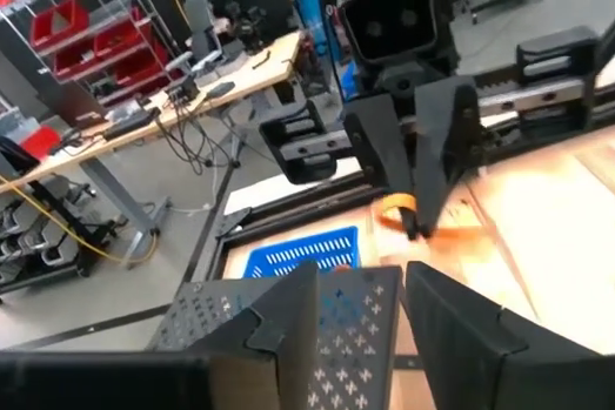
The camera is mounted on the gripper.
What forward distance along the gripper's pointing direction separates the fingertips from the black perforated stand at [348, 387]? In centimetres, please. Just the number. 7.6
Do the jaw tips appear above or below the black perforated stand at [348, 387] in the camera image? above
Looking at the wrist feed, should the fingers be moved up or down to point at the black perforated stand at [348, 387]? down
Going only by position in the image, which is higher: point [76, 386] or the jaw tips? the jaw tips
